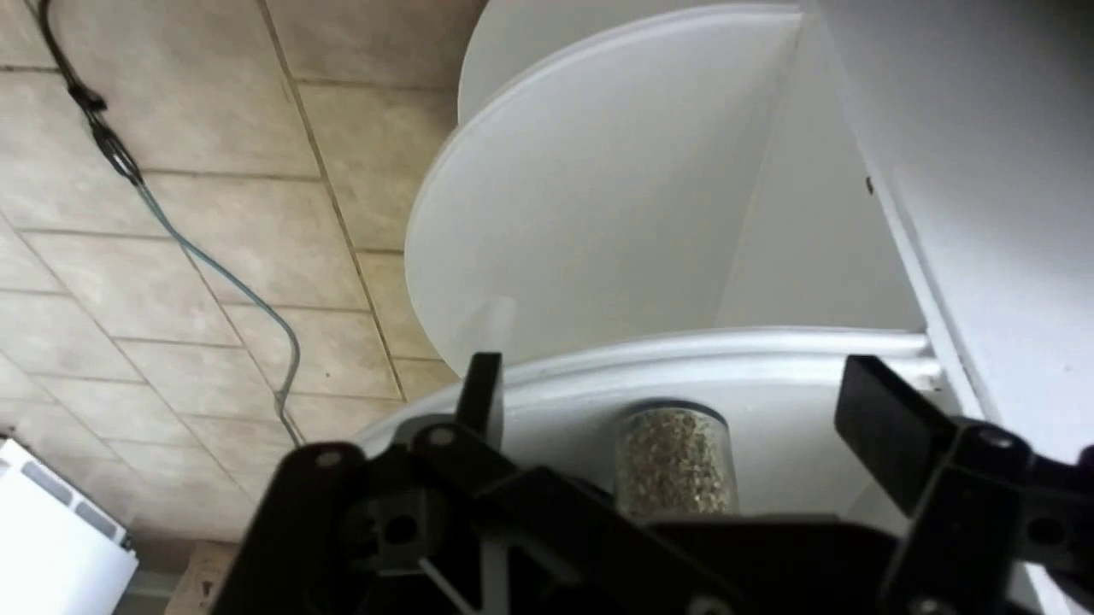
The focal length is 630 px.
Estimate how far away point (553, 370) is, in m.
0.25
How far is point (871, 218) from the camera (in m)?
0.28
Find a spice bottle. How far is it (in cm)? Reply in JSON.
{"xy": [680, 466], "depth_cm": 22.4}
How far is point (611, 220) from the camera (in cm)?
51.8
